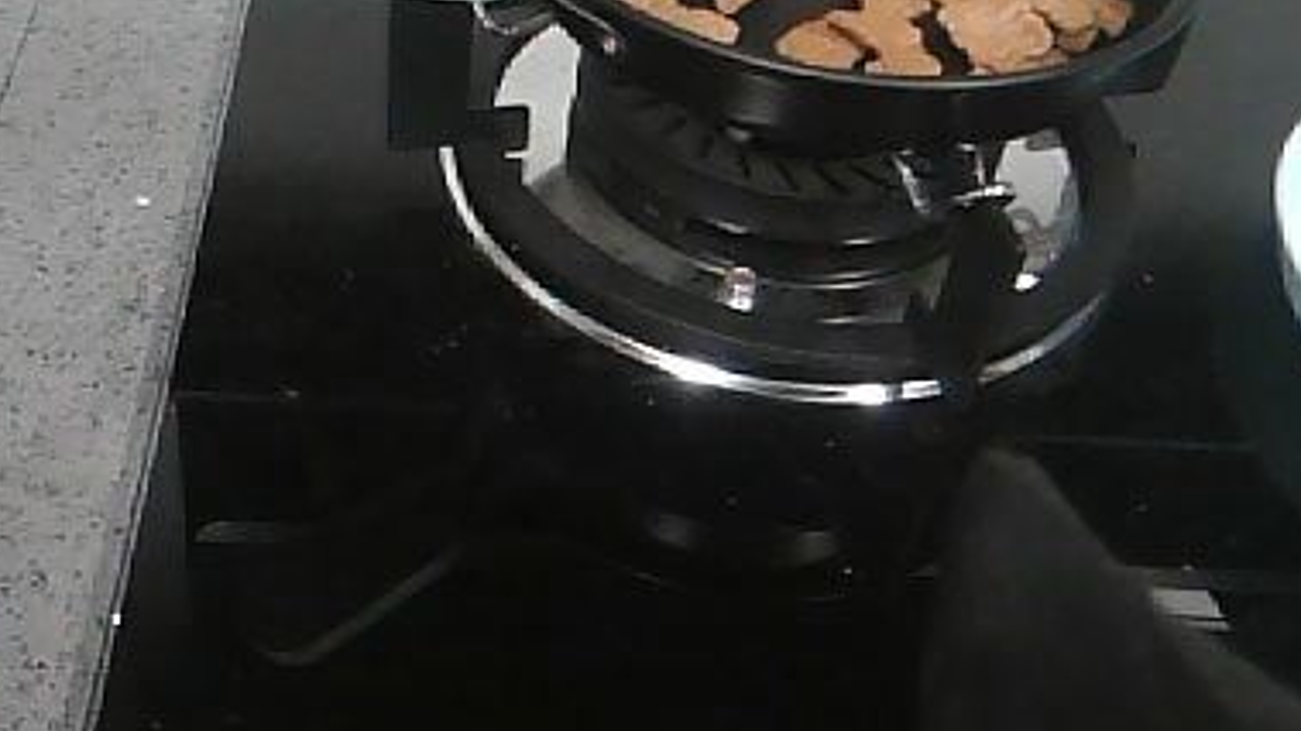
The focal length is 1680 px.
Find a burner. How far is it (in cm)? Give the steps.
Pixel: (726, 262)
Opposite edges: (447, 182), (1106, 278)
Size in the image = √((1106 − 447)² + (278 − 182)²) = 666 px
True size ≈ 16.3 cm
Depth = focal length × true size ÷ size in the image = 1680 × 16.3 ÷ 666 = 41.1 cm
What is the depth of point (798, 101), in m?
0.335
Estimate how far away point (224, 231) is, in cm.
41.8
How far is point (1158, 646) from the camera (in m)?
0.090
